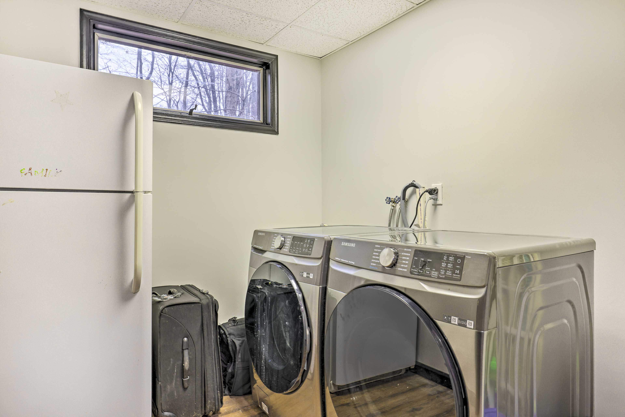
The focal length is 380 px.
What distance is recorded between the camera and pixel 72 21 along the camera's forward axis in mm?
2041

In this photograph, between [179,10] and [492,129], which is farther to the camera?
[179,10]

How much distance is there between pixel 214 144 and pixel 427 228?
4.70 feet

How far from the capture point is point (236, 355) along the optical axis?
7.02 ft

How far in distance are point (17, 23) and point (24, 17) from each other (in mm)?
49

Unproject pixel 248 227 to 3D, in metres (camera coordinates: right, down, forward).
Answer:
(-0.44, 0.13, 2.62)

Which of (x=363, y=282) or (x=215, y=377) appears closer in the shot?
(x=363, y=282)

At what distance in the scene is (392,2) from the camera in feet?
6.80

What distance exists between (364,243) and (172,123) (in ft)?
5.18

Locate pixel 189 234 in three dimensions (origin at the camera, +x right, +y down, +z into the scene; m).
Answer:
(-0.77, 0.17, 2.38)

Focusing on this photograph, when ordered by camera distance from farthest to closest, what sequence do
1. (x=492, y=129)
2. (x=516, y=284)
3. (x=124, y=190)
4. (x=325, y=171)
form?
(x=325, y=171) → (x=492, y=129) → (x=124, y=190) → (x=516, y=284)

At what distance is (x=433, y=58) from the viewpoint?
2053mm

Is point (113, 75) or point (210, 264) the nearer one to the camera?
point (113, 75)

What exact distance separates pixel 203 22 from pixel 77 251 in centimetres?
161

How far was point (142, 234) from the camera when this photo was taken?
1.53m

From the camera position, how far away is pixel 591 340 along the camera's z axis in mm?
1341

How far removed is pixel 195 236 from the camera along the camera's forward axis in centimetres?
240

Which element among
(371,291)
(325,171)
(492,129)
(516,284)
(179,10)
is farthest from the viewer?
(325,171)

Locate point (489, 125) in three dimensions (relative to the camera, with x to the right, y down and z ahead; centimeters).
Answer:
(83, -39, 179)

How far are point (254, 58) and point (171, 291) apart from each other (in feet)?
5.41

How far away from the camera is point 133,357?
1513 mm

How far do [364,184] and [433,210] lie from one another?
0.57 meters

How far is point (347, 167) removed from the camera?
8.75ft
